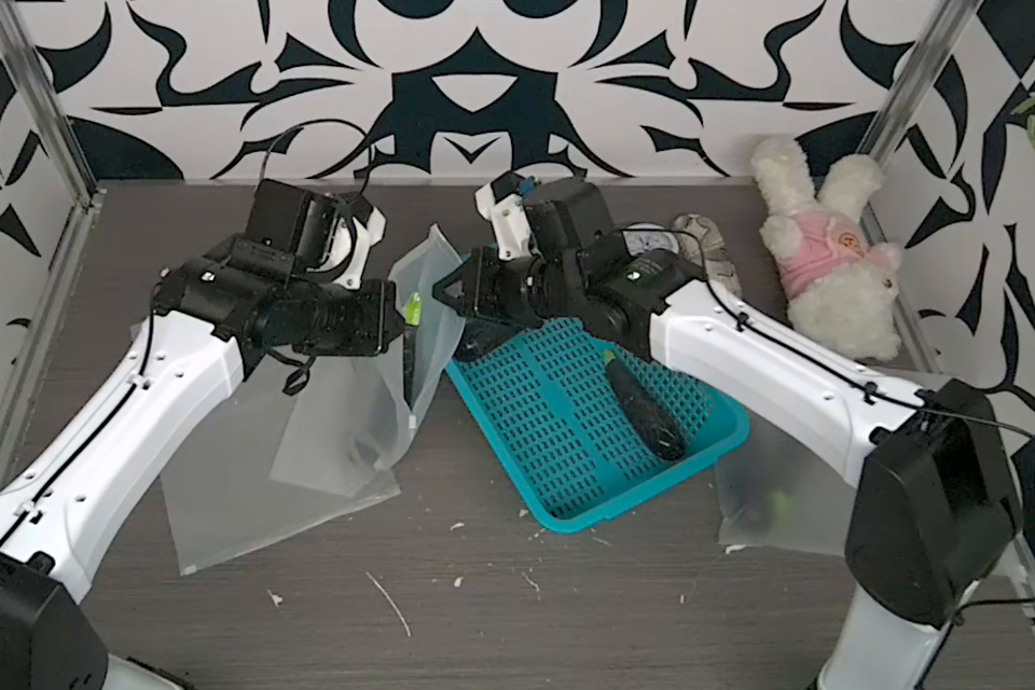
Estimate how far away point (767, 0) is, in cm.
104.1
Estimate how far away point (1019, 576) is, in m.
0.88
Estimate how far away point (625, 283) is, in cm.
63.4
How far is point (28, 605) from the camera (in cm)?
40.3
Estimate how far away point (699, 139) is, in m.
1.22
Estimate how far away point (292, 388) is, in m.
0.68
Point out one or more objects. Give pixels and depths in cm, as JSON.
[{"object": "white plush bunny pink shirt", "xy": [836, 274], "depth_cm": 100.9}, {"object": "dark eggplant five", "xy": [658, 426], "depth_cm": 93.1}]
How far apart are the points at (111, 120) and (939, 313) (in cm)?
117.1
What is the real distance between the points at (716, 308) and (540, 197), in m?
0.17
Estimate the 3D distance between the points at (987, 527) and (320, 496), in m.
0.64
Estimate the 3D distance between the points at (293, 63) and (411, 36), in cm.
16.3
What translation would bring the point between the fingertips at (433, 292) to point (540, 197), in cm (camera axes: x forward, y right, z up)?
-17.2, 8.8, 8.3
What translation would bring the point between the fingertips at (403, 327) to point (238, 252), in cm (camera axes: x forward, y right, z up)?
-18.3, -11.7, 7.0
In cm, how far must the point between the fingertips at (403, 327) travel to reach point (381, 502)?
23.2
